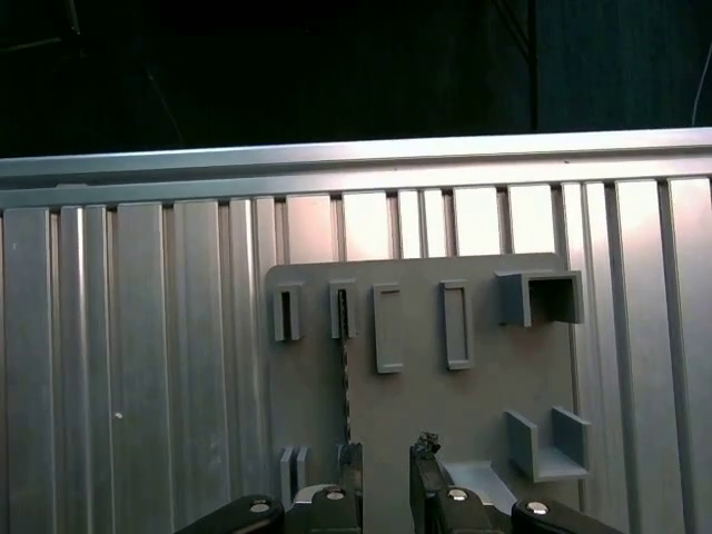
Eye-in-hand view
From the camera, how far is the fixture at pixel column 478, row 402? 11.9 in
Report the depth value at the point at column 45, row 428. 11.8 in
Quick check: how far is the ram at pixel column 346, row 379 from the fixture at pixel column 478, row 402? 3.6 in
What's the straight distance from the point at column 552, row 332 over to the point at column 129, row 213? 12.1 in
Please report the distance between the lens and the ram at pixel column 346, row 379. 11.7 in
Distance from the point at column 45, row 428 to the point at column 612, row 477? 15.6 in
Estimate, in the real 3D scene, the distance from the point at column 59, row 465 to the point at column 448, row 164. 13.5 in
